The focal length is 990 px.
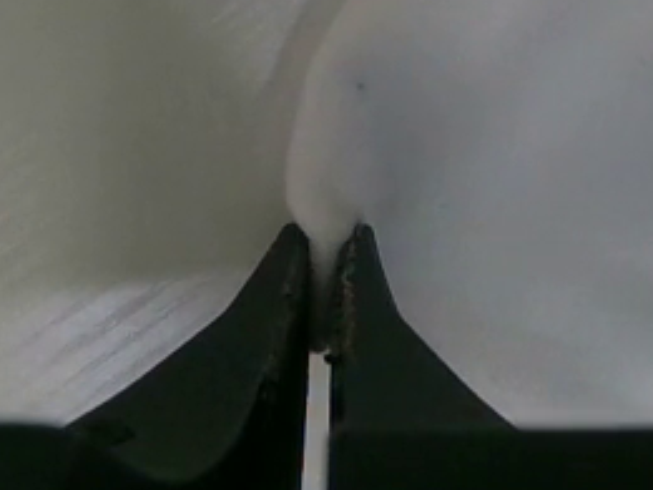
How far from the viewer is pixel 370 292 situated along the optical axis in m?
0.12

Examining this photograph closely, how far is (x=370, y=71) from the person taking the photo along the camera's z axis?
0.14 meters

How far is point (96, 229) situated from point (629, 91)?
0.274 feet

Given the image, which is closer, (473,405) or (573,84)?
(473,405)

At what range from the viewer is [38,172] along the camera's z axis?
136 millimetres

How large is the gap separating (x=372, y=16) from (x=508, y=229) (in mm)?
43

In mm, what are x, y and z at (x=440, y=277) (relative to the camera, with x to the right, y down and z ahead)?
(19, 5, 160)

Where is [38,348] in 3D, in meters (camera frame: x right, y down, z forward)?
(-0.042, 0.015, 0.150)

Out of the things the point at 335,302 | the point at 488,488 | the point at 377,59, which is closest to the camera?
the point at 488,488

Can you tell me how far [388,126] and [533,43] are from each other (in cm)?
2.5

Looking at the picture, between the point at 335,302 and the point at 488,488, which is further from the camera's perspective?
the point at 335,302

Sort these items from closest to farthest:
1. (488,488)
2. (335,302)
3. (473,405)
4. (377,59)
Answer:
1. (488,488)
2. (473,405)
3. (335,302)
4. (377,59)

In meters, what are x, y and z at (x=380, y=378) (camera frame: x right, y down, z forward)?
(0.005, 0.012, 0.090)

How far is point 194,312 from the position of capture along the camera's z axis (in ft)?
0.50

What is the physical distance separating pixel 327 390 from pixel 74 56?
65 millimetres

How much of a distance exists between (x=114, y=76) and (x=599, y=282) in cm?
8.8

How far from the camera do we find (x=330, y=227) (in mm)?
151

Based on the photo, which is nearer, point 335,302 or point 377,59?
point 335,302

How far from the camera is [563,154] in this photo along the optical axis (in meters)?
0.15

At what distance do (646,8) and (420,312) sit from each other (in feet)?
0.20

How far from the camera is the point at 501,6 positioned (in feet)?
0.46

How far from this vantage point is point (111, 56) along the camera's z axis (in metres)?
0.13

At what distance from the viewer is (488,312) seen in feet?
0.54
